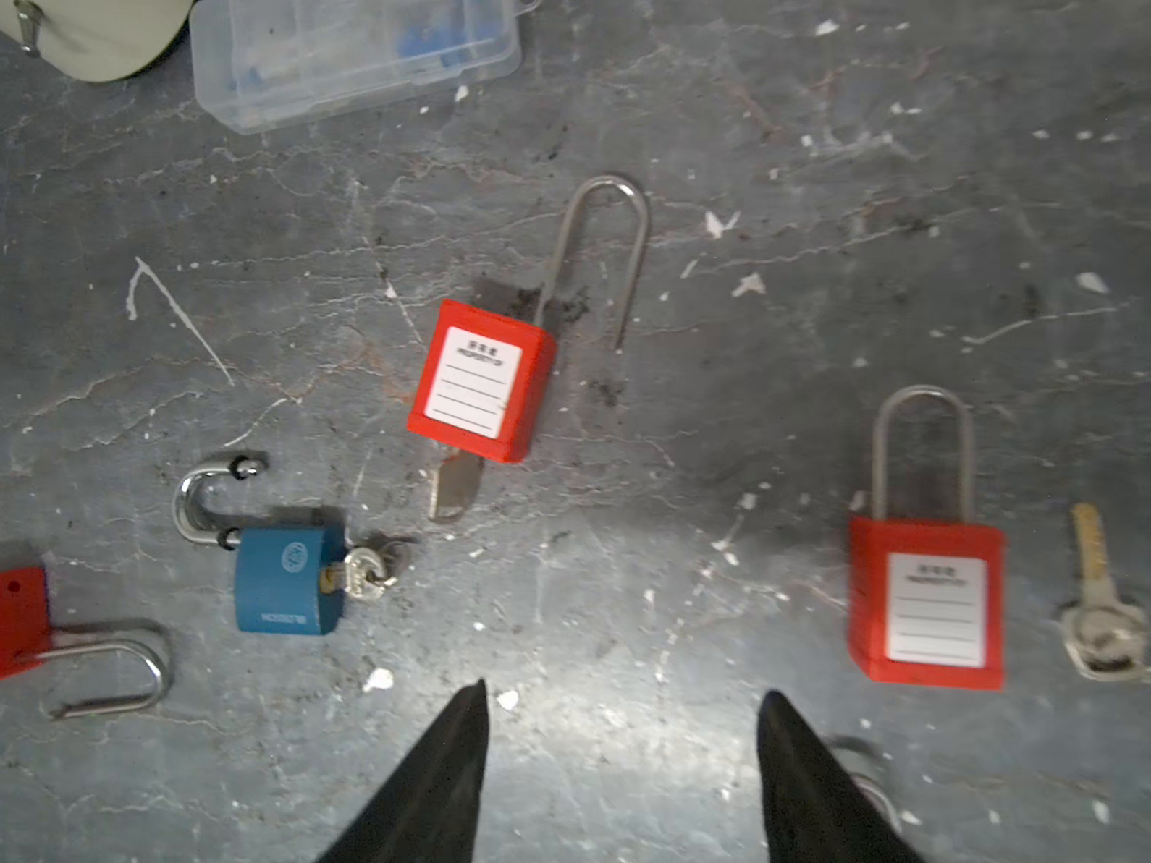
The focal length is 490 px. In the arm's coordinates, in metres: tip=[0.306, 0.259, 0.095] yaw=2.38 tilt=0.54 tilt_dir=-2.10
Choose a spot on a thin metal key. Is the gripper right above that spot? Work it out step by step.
Thin metal key: at (1102, 625)
Where the gripper would land: (647, 593)
Offset right in the image ≈ 0.148 m
Offset up in the image ≈ -0.006 m
Image right, in the arm's axes = (cos(yaw), sin(yaw)) = (cos(2.38), sin(2.38)) = (-0.724, 0.690)
Image up, in the arm's axes = (-sin(yaw), cos(yaw)) = (-0.690, -0.724)
Move = offset right × image right + offset up × image up = 0.148 × (-0.724, 0.690) + (-0.006) × (-0.690, -0.724) = (-0.103, 0.106) m
New position = tip + move = (0.306, 0.259) + (-0.103, 0.106) = (0.203, 0.365) m
Distance to move = √((-0.103)² + 0.106²) = 0.148 m
Lined up (within 0.02 m)? 0.148 ≥ 0.02, so no
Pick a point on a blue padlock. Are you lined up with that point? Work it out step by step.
Blue padlock: at (297, 565)
Where the gripper would land: (647, 593)
Offset right in the image ≈ -0.127 m
Offset up in the image ≈ 0.010 m
Image right, in the arm's axes = (cos(yaw), sin(yaw)) = (cos(2.38), sin(2.38)) = (-0.724, 0.690)
Image up, in the arm's axes = (-sin(yaw), cos(yaw)) = (-0.690, -0.724)
Move = offset right × image right + offset up × image up = -0.127 × (-0.724, 0.690) + 0.010 × (-0.690, -0.724) = (0.085, -0.095) m
New position = tip + move = (0.306, 0.259) + (0.085, -0.095) = (0.391, 0.164) m
Distance to move = √(0.085² + (-0.095)²) = 0.127 m
Lined up (within 0.02 m)? 0.127 ≥ 0.02, so no
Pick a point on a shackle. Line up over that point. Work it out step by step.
Shackle: at (909, 393)
Where the gripper would land: (647, 593)
Offset right in the image ≈ 0.091 m
Offset up in the image ≈ 0.066 m
Image right, in the arm's axes = (cos(yaw), sin(yaw)) = (cos(2.38), sin(2.38)) = (-0.724, 0.690)
Image up, in the arm's axes = (-sin(yaw), cos(yaw)) = (-0.690, -0.724)
Move = offset right × image right + offset up × image up = 0.091 × (-0.724, 0.690) + 0.066 × (-0.690, -0.724) = (-0.111, 0.015) m
New position = tip + move = (0.306, 0.259) + (-0.111, 0.015) = (0.195, 0.274) m
Distance to move = √((-0.111)² + 0.015²) = 0.112 m
Lined up before moving (within 0.02 m)? 0.112 ≥ 0.02, so no
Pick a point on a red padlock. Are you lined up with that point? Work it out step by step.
Red padlock: at (929, 568)
Where the gripper would land: (647, 593)
Offset right in the image ≈ 0.088 m
Offset up in the image ≈ 0.013 m
Image right, in the arm's axes = (cos(yaw), sin(yaw)) = (cos(2.38), sin(2.38)) = (-0.724, 0.690)
Image up, in the arm's axes = (-sin(yaw), cos(yaw)) = (-0.690, -0.724)
Move = offset right × image right + offset up × image up = 0.088 × (-0.724, 0.690) + 0.013 × (-0.690, -0.724) = (-0.073, 0.051) m
New position = tip + move = (0.306, 0.259) + (-0.073, 0.051) = (0.233, 0.310) m
Distance to move = √((-0.073)² + 0.051²) = 0.089 m
Lined up (within 0.02 m)? 0.089 ≥ 0.02, so no
